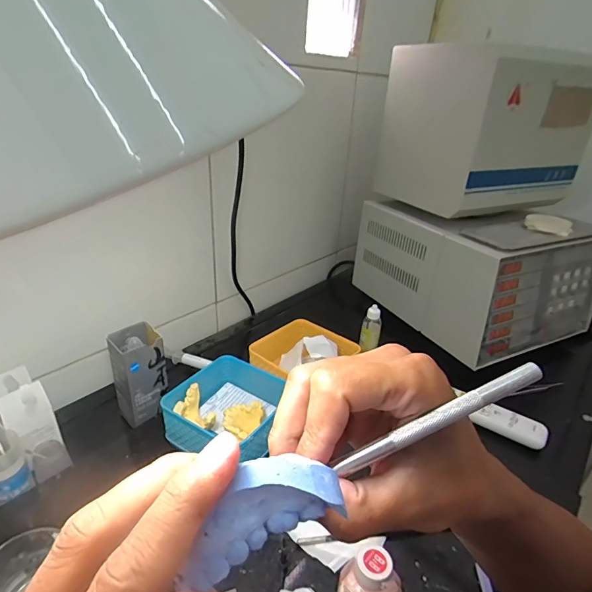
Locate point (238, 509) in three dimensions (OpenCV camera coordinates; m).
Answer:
(-0.018, 0.067, 0.122)

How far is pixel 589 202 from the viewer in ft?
2.949

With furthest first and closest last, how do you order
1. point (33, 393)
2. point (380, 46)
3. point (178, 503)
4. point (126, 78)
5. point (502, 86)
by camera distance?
point (380, 46), point (502, 86), point (33, 393), point (126, 78), point (178, 503)

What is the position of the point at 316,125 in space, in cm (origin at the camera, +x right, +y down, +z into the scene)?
(4.9, -40.0, 95.3)

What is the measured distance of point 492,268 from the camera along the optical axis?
0.604 metres

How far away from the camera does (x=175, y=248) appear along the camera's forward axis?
71.8 cm

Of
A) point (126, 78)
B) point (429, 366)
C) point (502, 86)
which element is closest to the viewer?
point (126, 78)

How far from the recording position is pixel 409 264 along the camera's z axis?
753 millimetres

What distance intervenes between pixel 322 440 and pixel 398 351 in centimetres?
6.2

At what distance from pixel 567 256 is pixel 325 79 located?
2.022 ft

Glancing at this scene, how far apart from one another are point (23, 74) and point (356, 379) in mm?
148

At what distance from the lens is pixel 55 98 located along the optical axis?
11.9 centimetres

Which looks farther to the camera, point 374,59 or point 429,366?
point 374,59

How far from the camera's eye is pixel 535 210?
2.585 feet

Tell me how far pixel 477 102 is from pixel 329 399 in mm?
608

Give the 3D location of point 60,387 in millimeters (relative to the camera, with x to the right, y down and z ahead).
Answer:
(-360, 140, 600)

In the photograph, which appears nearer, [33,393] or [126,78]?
[126,78]

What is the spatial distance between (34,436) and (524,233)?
768mm

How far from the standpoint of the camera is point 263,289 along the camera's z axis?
1.052 metres

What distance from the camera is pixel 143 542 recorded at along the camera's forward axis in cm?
10.1

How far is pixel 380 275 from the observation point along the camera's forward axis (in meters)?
0.838

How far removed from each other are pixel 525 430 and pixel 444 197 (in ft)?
1.508
